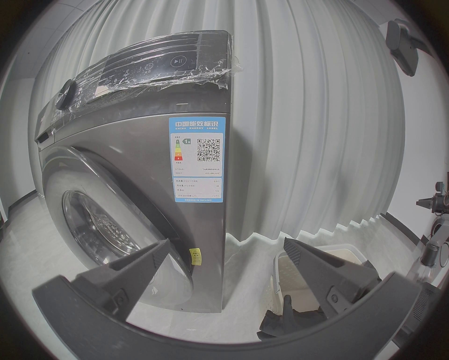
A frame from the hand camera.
Would a 5 inches slot accommodate the blue label widthwise? (Y/N)
Y
From where this photo was taken, how far away is the blue label (inches)?
6
